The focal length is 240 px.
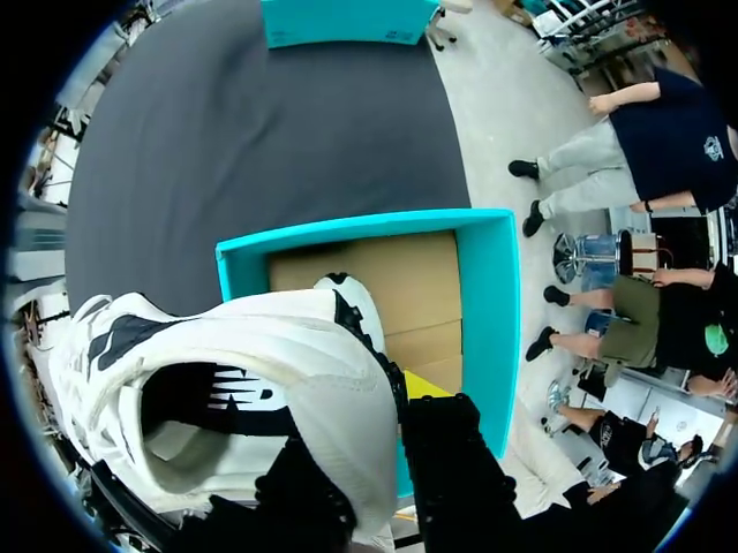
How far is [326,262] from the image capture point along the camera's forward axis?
32.6 cm

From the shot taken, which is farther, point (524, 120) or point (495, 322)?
point (524, 120)

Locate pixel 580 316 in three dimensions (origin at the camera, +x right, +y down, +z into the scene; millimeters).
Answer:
(1660, 281, 1586)

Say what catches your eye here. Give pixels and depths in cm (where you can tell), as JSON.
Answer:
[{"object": "white shoe", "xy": [230, 356]}, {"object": "dark table", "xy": [230, 150], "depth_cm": 27.3}, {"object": "open teal shoebox", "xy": [490, 310], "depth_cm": 29.6}]

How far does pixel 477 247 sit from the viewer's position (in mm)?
308

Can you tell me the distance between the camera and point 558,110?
136.9 centimetres

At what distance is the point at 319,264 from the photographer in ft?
1.06

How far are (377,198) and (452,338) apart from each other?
0.25 m

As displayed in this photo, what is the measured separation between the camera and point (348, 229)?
0.22 m

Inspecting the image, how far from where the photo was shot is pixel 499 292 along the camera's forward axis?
0.27 m

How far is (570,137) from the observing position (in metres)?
1.42

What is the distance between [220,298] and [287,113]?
0.30 m

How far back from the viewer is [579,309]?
1.57m

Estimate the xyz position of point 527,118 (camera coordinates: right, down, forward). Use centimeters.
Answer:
(105.6, -124.9, 128.1)

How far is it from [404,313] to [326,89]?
1.282ft

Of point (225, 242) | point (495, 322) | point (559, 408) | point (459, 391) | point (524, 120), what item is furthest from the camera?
point (559, 408)

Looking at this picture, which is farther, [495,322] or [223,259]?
[495,322]

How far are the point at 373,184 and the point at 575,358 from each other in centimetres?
234.3
